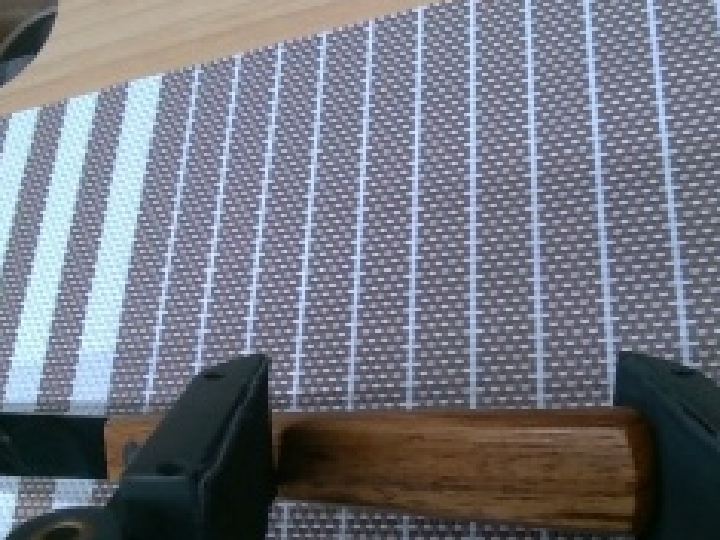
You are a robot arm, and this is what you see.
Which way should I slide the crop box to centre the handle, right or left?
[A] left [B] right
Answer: B
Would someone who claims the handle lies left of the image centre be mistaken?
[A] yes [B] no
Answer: A
